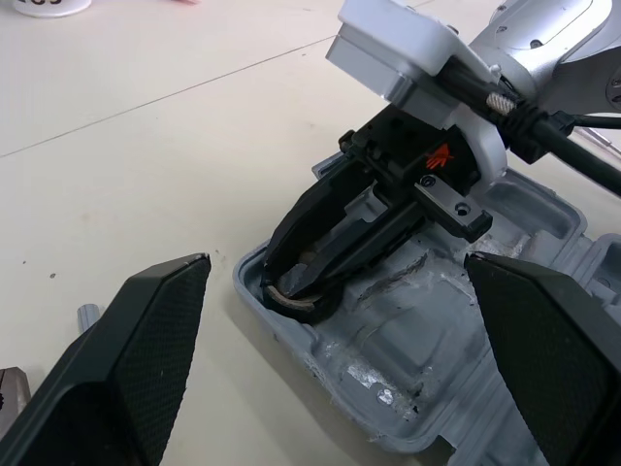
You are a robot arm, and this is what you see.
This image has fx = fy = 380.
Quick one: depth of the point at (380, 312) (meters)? Approximately 0.190 m.
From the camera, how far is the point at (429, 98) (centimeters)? About 12.8 cm from the camera.
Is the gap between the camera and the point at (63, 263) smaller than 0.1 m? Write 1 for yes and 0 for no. 0
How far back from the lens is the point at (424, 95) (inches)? The camera is 4.9 in from the point at (424, 95).
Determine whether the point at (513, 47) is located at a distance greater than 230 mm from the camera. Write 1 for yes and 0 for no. 0
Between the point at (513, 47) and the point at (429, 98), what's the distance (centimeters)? That's roughly 6.3 cm.
